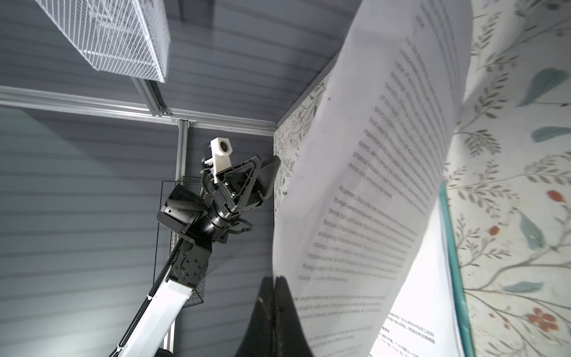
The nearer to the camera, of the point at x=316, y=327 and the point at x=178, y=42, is the point at x=316, y=327.
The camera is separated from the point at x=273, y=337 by 6 centimeters.
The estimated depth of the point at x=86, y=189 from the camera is 67 centimeters.
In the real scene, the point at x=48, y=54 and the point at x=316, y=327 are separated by 78 centimeters, point to point.
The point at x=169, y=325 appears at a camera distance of 37 centimeters.
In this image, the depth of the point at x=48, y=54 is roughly 49 centimeters.
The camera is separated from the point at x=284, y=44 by 46 centimeters.
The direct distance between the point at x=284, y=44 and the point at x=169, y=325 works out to 60 centimeters.
